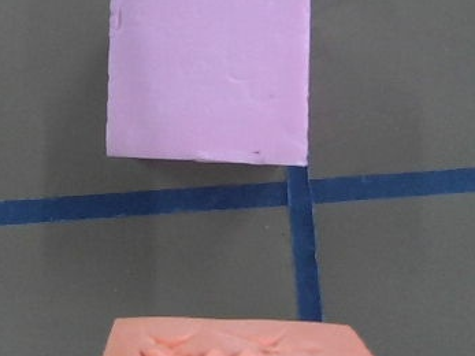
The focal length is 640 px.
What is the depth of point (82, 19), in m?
0.25
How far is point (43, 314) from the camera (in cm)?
25.0
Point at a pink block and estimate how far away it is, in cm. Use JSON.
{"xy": [210, 45], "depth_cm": 19.5}
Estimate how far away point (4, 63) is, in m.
0.25
